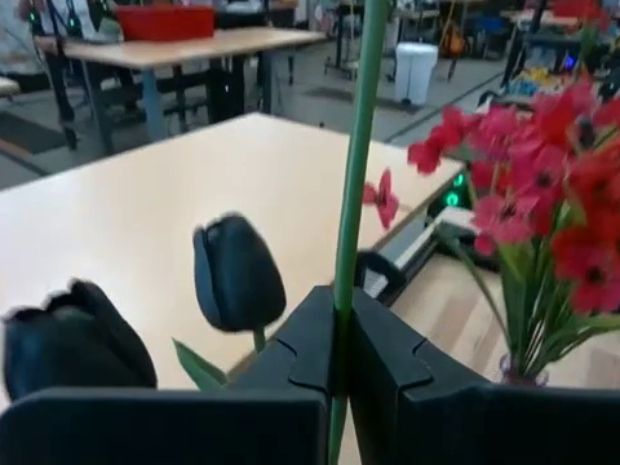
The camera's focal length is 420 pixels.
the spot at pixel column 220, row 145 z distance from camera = 116.3 centimeters
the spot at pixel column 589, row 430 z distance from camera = 3.6 centimeters
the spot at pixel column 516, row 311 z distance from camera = 28.3 centimeters
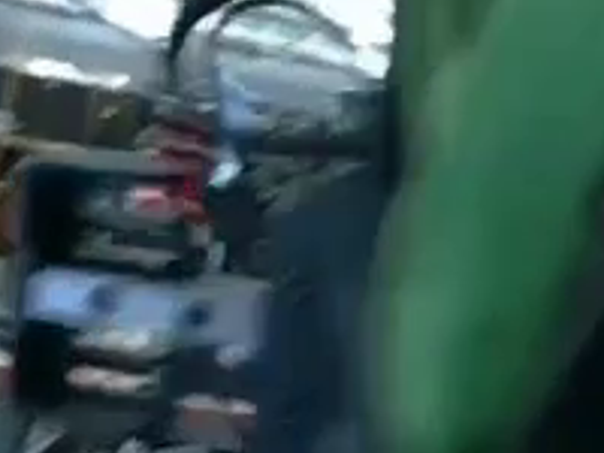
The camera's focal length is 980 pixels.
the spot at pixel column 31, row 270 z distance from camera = 19.8 centimeters
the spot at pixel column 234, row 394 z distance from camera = 19.6 centimeters
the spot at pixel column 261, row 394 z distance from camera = 19.0 centimeters
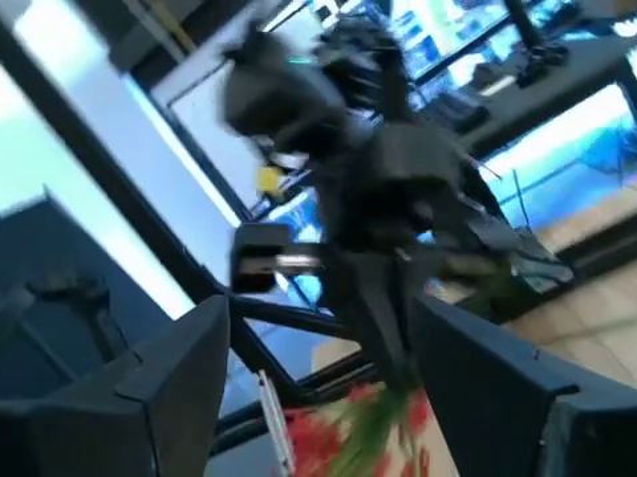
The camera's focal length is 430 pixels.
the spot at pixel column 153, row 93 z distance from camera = 290.3 centimeters
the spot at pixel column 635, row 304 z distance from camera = 51.3 centimeters
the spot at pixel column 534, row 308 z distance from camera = 59.9 centimeters
